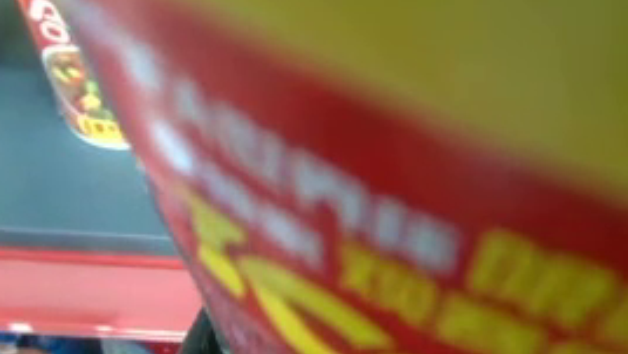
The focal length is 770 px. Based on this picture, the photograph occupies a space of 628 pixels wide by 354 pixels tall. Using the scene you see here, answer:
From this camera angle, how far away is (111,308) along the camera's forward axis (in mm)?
359

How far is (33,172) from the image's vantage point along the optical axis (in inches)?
15.14

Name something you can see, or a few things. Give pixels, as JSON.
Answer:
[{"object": "red-and-yellow cup", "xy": [568, 172]}]

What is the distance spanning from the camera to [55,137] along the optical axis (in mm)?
403

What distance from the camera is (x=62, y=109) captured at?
0.395 m
